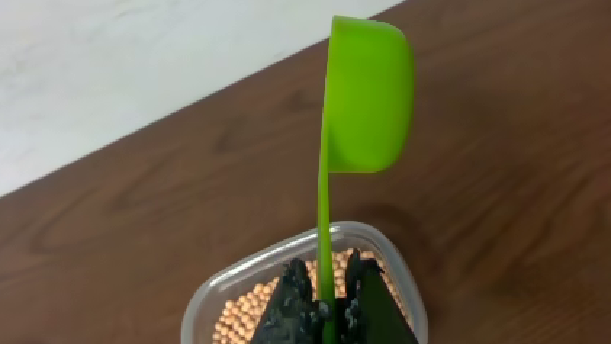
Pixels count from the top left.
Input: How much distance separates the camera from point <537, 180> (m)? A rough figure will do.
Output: I'd say 0.39 m.
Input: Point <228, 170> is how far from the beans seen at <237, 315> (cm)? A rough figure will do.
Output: Around 19 cm, point to point.
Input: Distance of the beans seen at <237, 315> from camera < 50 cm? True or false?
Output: True
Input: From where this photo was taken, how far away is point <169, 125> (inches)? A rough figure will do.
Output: About 23 in.
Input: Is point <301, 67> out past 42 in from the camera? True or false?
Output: False
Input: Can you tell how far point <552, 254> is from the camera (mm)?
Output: 350 mm.
